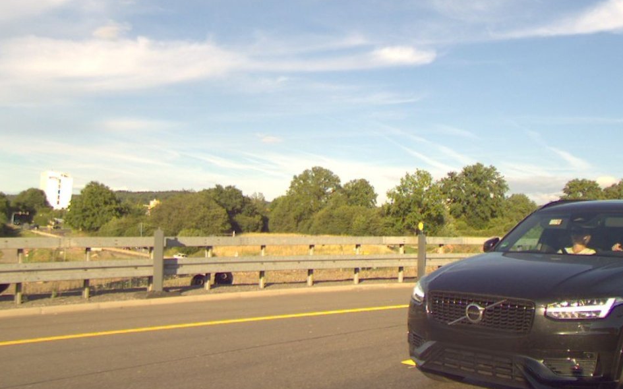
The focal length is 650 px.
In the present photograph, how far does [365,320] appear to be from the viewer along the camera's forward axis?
978 centimetres

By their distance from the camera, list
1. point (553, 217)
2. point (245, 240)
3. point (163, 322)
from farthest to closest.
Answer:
1. point (245, 240)
2. point (163, 322)
3. point (553, 217)

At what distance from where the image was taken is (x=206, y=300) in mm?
12029

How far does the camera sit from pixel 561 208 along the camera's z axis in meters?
7.04

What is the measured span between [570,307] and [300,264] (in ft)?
31.9

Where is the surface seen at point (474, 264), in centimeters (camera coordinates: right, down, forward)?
(145, 61, 599)

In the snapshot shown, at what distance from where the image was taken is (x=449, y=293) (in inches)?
226

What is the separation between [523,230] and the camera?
6.90 meters

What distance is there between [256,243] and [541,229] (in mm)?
7895

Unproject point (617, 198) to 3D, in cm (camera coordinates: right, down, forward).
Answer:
(312, 4, 696)

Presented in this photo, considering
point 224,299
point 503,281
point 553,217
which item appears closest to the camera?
point 503,281

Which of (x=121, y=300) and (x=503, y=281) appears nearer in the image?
(x=503, y=281)

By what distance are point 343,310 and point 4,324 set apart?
5.25 metres

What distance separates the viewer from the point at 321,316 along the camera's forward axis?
1022cm

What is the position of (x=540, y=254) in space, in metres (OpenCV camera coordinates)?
(2.06, 0.53, 6.08)

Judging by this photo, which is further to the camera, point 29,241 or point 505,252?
point 29,241

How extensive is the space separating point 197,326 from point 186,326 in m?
0.15

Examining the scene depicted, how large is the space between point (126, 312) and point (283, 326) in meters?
2.88

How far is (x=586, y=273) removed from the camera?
5144 millimetres

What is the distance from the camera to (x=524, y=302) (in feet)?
17.0

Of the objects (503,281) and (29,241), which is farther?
(29,241)

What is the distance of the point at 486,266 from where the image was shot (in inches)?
233

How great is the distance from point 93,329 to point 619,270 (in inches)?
250
